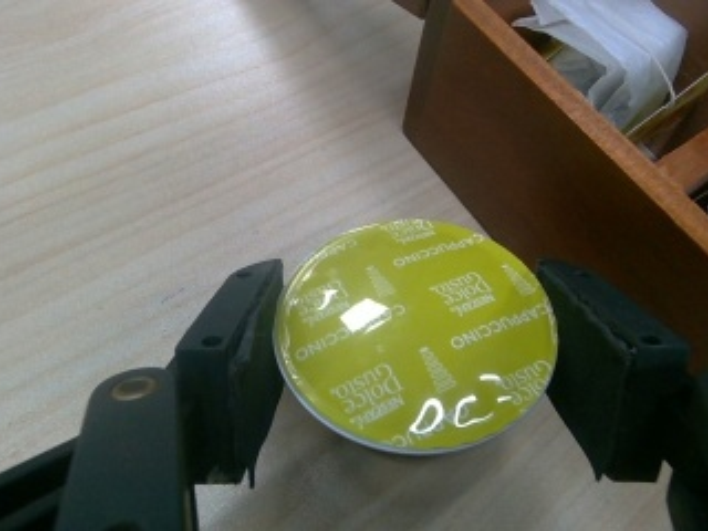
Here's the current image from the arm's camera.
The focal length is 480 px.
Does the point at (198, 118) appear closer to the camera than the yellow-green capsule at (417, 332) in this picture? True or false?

false

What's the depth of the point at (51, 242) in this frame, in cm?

13.1cm

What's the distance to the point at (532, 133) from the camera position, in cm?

10.6cm

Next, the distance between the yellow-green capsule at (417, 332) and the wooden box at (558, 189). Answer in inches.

2.1in

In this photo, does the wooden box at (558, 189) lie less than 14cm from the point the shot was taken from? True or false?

true

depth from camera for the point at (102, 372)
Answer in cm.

11.8cm

